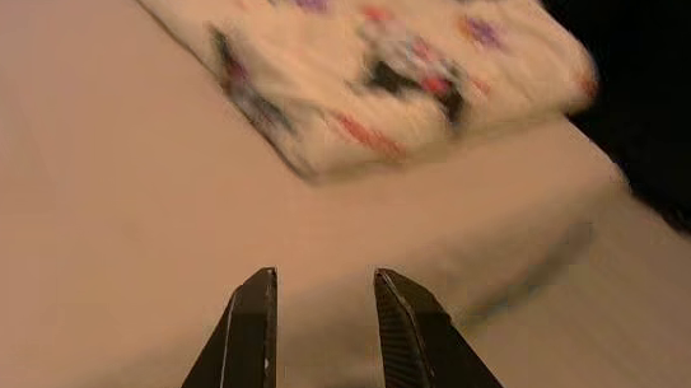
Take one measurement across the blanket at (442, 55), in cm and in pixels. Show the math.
Actual span: about 71.6 cm
Edges: (197, 59), (588, 53)
Apparent span = sqrt((588 - 197)^2 + (59 - 53)^2) = 391 px
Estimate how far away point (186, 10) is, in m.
0.91
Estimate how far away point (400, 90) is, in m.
0.78
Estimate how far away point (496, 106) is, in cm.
85.9
